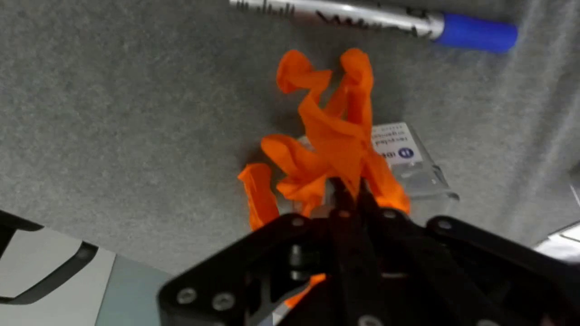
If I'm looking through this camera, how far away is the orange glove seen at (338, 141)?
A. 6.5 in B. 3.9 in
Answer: A.
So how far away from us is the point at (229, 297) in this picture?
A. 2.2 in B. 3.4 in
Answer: B.
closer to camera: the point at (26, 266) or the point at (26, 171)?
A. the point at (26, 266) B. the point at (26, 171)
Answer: B.
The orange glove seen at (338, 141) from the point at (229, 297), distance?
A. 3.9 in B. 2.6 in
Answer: A.
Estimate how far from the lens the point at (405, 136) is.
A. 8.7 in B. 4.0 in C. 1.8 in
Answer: A.
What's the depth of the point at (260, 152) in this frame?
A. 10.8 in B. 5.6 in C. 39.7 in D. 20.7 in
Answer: A.
